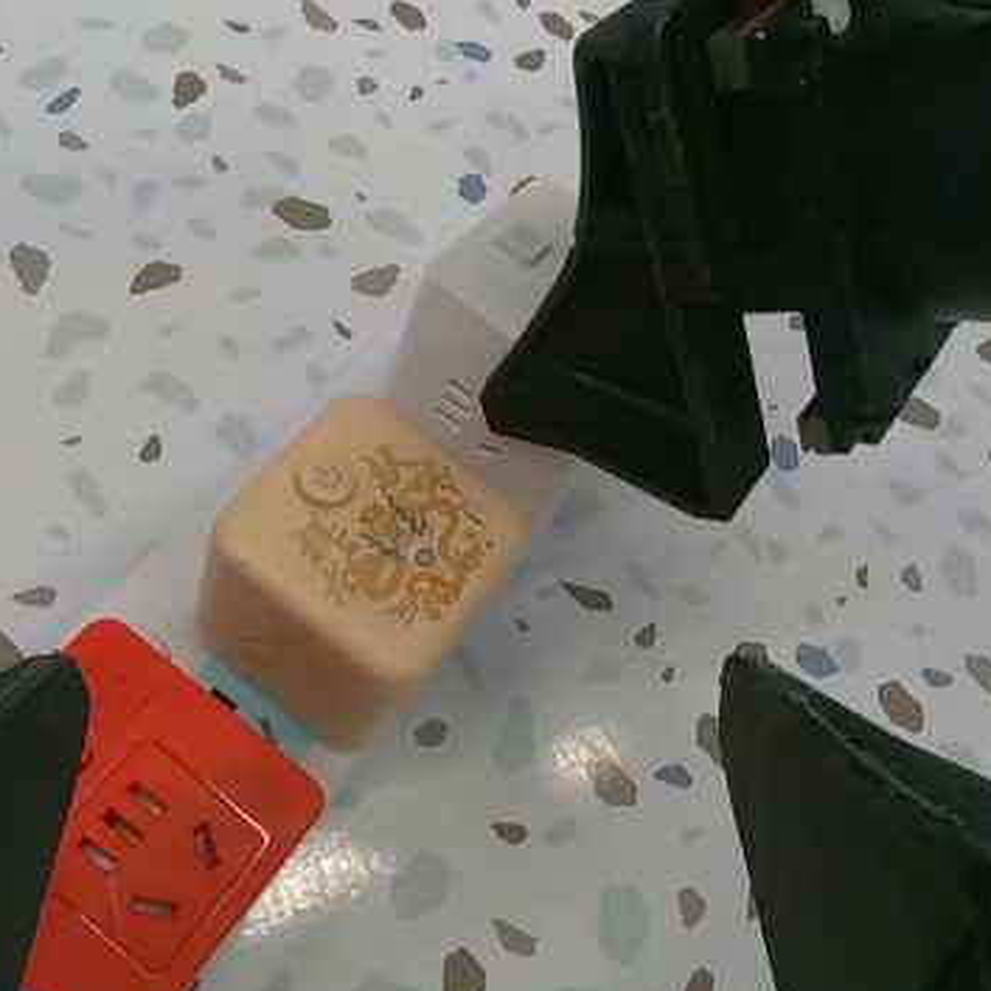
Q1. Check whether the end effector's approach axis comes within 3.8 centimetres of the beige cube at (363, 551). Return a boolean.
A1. False

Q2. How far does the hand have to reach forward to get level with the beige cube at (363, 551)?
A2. 0.069 metres

